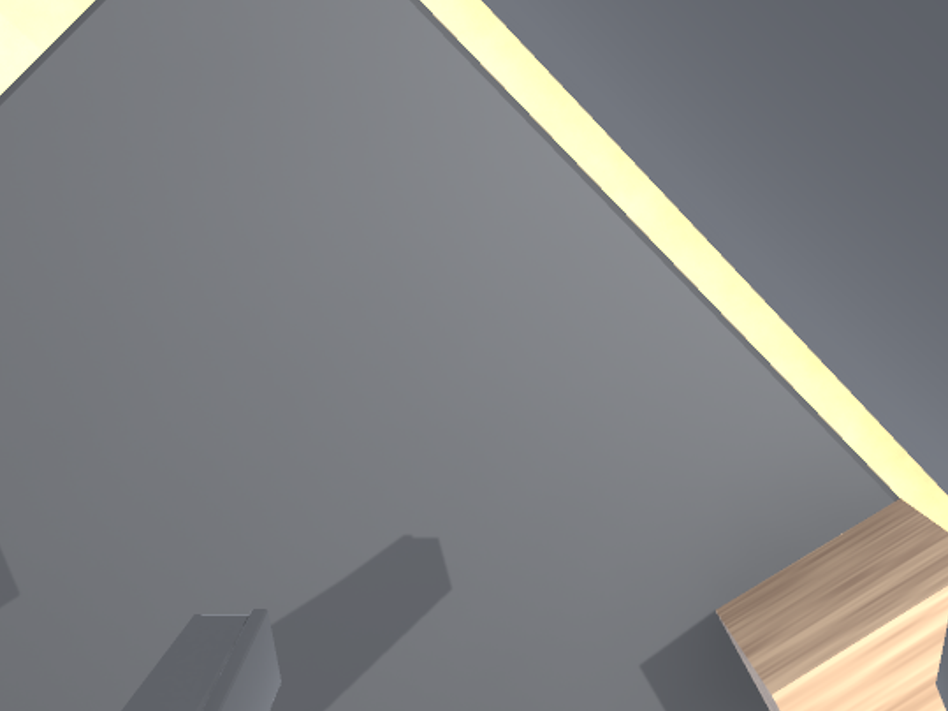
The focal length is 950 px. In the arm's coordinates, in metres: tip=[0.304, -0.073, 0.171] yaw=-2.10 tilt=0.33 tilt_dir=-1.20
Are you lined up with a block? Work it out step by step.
Block: at (864, 646)
Going straight down, the gripper lands at: (517, 419)
Error right in the picture ≈ 0.075 m
Error up in the picture ≈ -0.047 m
Picture right, in the arm's axes = (cos(yaw), sin(yaw)) = (cos(-2.10), sin(-2.10)) = (-0.505, -0.863)
Picture up, in the arm's axes = (-sin(yaw), cos(yaw)) = (0.863, -0.505)
Move = error right · picture right + error up · picture up = 0.075 · (-0.505, -0.863) + (-0.047) · (0.863, -0.505) = (-0.078, -0.041) m
New position = tip + move = (0.304, -0.073) + (-0.078, -0.041) = (0.226, -0.114) m
Length of the move = √((-0.078)² + (-0.041)²) = 0.088 m
Lined up (within 0.02 m)? 0.088 ≥ 0.02, so no
